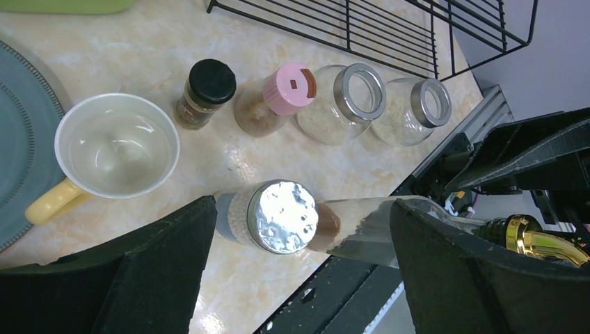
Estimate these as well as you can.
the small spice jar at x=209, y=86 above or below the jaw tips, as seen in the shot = above
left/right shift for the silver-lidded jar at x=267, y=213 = left: 1 inch
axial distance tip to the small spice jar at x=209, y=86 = 5 inches
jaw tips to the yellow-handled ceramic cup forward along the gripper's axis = 5 inches
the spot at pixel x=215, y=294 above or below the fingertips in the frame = below
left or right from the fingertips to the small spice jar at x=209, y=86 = left
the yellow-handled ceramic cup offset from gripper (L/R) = left: 7 inches
